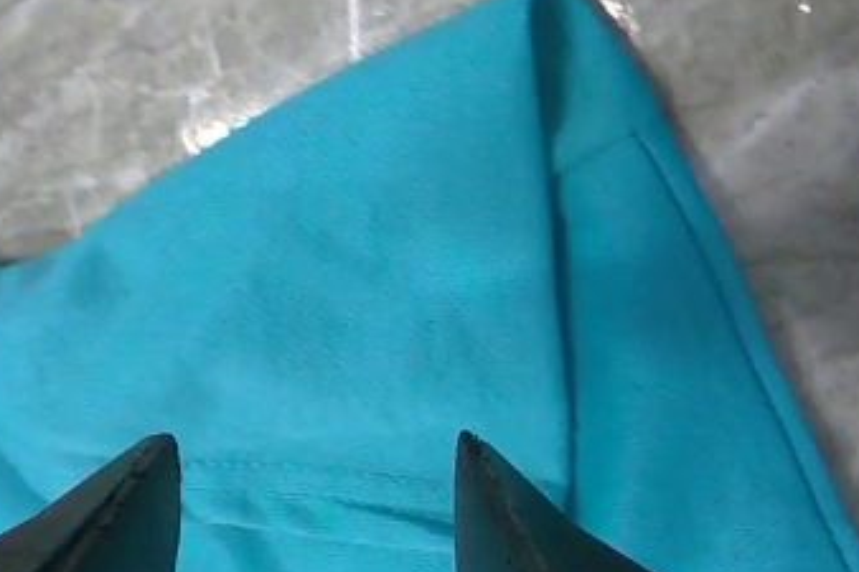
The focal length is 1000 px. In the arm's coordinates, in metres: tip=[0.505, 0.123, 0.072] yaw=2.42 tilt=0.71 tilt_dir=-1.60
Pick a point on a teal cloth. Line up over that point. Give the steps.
Teal cloth: pixel (466, 237)
Going straight down, the gripper lands at: (442, 359)
Offset right in the picture: about 0.004 m
Offset up in the picture: about 0.024 m
Picture right, in the arm's axes = (cos(yaw), sin(yaw)) = (cos(2.42), sin(2.42)) = (-0.751, 0.661)
Picture up, in the arm's axes = (-sin(yaw), cos(yaw)) = (-0.661, -0.751)
Move = offset right * picture right + offset up * picture up = 0.004 * (-0.751, 0.661) + 0.024 * (-0.661, -0.751) = (-0.019, -0.015) m
Target = tip + move = (0.505, 0.123) + (-0.019, -0.015) = (0.486, 0.108) m
Distance to move = sqrt((-0.019)^2 + (-0.015)^2) = 0.024 m
Lined up to begin with (within 0.02 m)? 0.024 >= 0.02, so no
